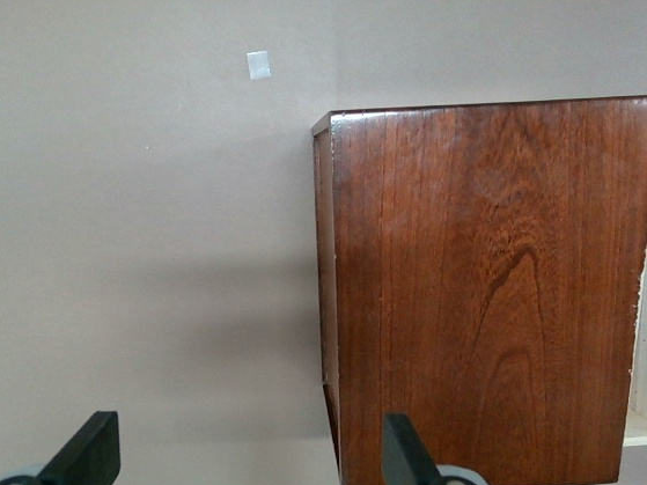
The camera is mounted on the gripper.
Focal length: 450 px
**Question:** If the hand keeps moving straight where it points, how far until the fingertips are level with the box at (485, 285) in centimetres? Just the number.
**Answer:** 21

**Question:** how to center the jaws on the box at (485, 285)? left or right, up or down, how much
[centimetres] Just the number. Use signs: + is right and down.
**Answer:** (18, -2)

